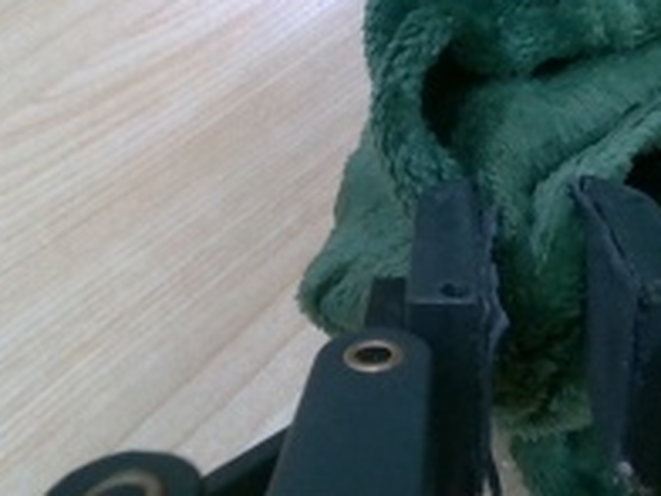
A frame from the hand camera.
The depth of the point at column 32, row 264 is 8.0 inches.
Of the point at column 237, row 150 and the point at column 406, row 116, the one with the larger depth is the point at column 237, row 150.
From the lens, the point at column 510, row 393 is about 3.9 inches away.
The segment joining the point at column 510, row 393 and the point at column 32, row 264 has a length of 5.7 inches.
